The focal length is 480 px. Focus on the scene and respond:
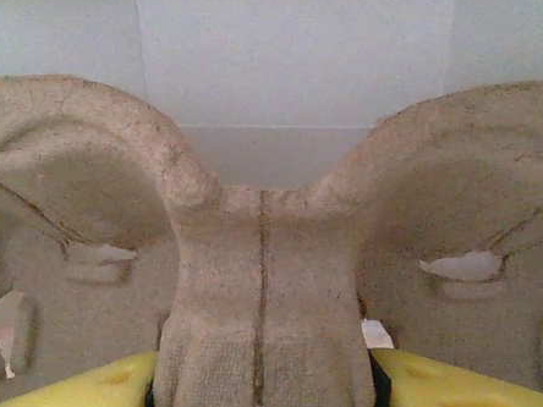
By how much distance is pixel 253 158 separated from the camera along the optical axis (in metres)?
0.138

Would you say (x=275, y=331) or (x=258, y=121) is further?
(x=258, y=121)

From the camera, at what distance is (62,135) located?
2.99 inches

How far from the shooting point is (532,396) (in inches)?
2.80

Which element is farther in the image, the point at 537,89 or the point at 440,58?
the point at 440,58

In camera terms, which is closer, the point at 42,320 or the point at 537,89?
the point at 537,89

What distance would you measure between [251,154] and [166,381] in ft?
0.257

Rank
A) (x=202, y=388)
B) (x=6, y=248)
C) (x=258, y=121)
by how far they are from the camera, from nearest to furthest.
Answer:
(x=202, y=388), (x=6, y=248), (x=258, y=121)

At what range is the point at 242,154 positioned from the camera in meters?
0.137

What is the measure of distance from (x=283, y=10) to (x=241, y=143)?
0.038m

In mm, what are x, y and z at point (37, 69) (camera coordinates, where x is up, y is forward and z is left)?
(38, 131, 66)

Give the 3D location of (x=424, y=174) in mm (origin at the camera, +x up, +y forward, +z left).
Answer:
(5, 76, -24)

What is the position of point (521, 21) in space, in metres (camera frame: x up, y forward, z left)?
(0.045, 0.118, -0.062)

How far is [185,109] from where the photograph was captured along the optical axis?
0.133 m

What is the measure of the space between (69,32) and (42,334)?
78 mm

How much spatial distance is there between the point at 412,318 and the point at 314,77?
0.066 meters

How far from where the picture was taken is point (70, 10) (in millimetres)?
123

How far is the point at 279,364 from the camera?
2.72 inches

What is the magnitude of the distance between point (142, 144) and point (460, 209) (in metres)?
0.057

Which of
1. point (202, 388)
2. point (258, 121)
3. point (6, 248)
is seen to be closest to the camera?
point (202, 388)

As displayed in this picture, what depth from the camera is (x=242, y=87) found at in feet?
0.423

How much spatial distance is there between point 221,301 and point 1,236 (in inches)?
2.49

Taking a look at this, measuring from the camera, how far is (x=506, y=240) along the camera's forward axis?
97 mm
